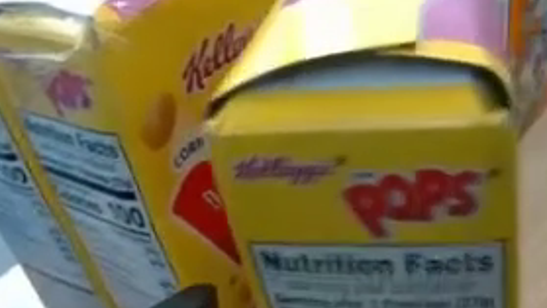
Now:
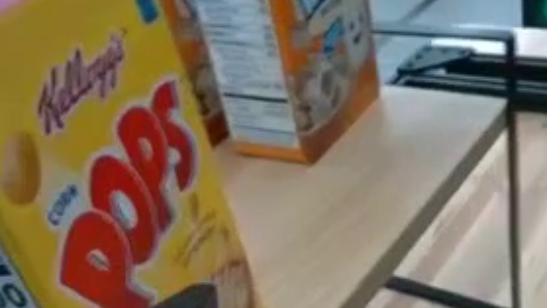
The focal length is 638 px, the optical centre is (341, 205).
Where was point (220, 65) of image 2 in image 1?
hidden
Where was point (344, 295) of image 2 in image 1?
out of view
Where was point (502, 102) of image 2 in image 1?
out of view
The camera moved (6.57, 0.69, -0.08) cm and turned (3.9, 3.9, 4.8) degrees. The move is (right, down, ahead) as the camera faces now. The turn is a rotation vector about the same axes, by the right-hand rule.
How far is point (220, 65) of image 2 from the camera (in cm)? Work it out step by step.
In image 1: hidden, so can't triangulate
Estimated depth: about 26.9 cm
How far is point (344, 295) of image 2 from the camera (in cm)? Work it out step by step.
In image 1: out of view, so can't triangulate
Estimated depth: about 20.9 cm
